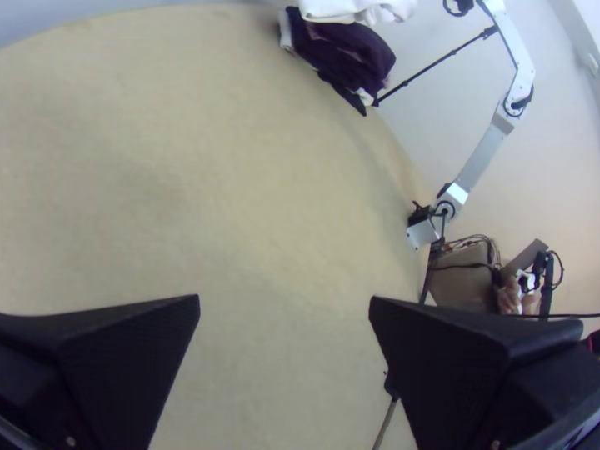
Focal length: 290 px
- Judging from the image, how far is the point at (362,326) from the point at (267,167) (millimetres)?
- 265 millimetres
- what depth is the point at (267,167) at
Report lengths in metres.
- 0.384 metres
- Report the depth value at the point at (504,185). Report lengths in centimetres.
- 163.6 centimetres
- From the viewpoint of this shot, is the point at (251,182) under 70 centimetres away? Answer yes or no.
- yes
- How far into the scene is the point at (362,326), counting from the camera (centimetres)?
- 39.9 centimetres
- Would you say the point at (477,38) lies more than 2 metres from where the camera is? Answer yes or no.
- no
